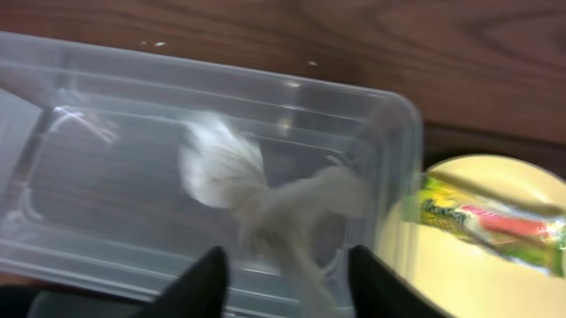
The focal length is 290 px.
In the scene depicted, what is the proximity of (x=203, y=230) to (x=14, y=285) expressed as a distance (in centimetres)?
14.9

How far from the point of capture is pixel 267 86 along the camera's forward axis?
264mm

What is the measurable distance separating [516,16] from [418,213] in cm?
24.3

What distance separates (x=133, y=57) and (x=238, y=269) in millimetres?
234

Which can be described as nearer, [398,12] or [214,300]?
[214,300]

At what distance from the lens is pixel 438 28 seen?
294 millimetres

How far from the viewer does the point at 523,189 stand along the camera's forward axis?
233 millimetres

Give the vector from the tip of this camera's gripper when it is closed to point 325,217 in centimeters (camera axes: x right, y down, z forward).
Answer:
(3.5, 1.5, 14.5)

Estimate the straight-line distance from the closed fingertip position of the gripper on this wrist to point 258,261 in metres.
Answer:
0.150

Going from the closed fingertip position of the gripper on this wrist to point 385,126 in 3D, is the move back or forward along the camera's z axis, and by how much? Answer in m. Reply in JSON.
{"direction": "forward", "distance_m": 0.083}

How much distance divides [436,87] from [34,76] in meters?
0.366

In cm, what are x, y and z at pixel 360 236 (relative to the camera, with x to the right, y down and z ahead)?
(6.2, 6.3, 23.5)

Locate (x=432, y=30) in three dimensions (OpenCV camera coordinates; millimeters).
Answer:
(151, -133, 294)

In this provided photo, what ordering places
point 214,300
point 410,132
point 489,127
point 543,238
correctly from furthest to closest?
point 489,127, point 543,238, point 410,132, point 214,300

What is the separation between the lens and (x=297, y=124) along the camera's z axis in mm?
261

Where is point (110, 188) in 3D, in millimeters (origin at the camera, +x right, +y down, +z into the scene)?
(-156, 26, 255)

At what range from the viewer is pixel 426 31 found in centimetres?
29.3

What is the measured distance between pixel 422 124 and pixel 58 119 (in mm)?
343

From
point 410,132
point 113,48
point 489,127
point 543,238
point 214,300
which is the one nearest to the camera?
point 214,300

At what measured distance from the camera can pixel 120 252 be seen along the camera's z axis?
240mm

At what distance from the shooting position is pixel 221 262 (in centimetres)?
9.0

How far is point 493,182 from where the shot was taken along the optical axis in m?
0.234

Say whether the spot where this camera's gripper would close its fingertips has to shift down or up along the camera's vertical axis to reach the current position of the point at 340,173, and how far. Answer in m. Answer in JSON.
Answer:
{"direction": "up", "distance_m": 0.021}

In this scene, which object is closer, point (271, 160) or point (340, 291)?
point (340, 291)

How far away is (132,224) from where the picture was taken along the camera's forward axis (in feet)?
0.807

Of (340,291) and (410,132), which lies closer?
(410,132)

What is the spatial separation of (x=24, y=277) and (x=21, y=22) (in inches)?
10.45
